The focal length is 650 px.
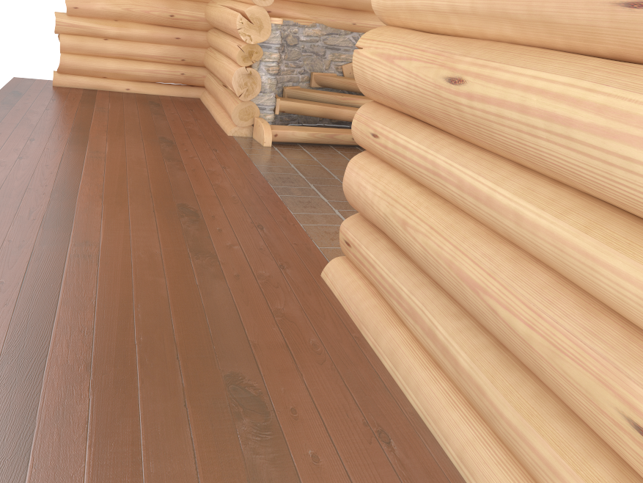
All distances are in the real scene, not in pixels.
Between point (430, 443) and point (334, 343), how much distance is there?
884 mm

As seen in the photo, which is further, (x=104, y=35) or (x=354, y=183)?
(x=104, y=35)

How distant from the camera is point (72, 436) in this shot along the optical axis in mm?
2539

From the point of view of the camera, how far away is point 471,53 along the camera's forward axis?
9.13ft

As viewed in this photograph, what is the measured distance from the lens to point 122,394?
283 centimetres

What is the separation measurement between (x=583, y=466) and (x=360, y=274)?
212 cm

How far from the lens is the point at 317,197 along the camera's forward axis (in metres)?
6.12

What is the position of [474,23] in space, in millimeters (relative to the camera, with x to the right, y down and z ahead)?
(691, -988, 2921)

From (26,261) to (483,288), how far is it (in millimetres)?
2848

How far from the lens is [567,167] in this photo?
213 cm

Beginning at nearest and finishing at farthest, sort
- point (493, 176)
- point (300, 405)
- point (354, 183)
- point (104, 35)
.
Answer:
1. point (493, 176)
2. point (300, 405)
3. point (354, 183)
4. point (104, 35)

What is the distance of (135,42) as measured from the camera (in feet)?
34.6

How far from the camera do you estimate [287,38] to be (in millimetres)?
8927

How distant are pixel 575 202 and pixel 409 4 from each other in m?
1.76

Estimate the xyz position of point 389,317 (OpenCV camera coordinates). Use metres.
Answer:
(0.37, 0.41, 3.51)

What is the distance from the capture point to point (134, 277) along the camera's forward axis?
3968 mm

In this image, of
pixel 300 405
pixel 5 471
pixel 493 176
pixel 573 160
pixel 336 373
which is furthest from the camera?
pixel 336 373

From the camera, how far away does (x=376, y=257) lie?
369 centimetres

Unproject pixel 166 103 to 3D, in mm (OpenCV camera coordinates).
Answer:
(-2436, -2167, 10186)

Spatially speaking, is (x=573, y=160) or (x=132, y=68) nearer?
(x=573, y=160)

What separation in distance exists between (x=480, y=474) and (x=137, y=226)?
3207 mm

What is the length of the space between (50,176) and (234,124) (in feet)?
10.4

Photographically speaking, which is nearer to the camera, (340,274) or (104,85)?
(340,274)
